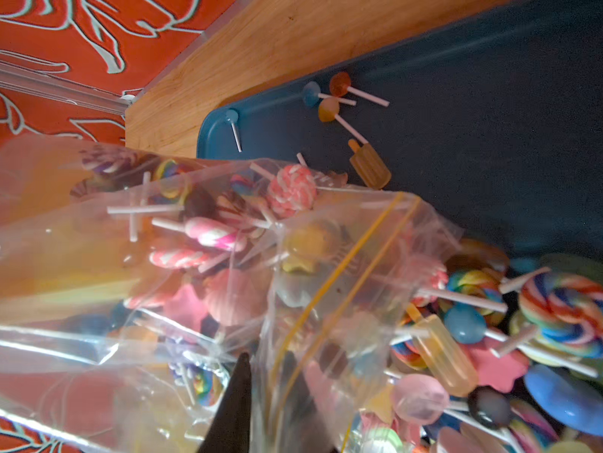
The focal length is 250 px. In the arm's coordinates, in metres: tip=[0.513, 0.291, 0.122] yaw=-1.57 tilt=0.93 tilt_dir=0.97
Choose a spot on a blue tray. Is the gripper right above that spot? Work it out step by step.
Blue tray: pixel (504, 133)
Where the gripper would land: (378, 310)
Offset right in the picture ≈ 0.057 m
Offset up in the picture ≈ 0.088 m
Picture right, in the arm's axes = (cos(yaw), sin(yaw)) = (cos(-1.57), sin(-1.57)) = (0.001, -1.000)
Picture up, in the arm's axes = (-sin(yaw), cos(yaw)) = (1.000, 0.001)
Move = offset right * picture right + offset up * picture up = 0.057 * (0.001, -1.000) + 0.088 * (1.000, 0.001) = (0.088, -0.057) m
Goal = tip + move = (0.513, 0.291) + (0.088, -0.057) = (0.601, 0.234) m
Length of the move = sqrt(0.088^2 + (-0.057)^2) = 0.105 m
Lined up (within 0.02 m)? 0.105 >= 0.02, so no
